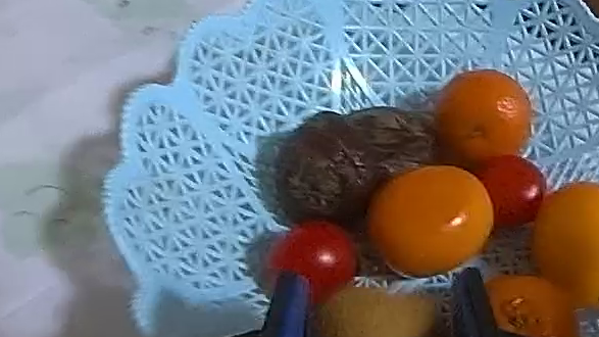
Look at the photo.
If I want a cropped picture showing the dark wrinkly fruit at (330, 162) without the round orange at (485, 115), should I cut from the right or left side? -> right
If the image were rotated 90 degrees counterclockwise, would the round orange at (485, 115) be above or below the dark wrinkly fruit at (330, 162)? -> above
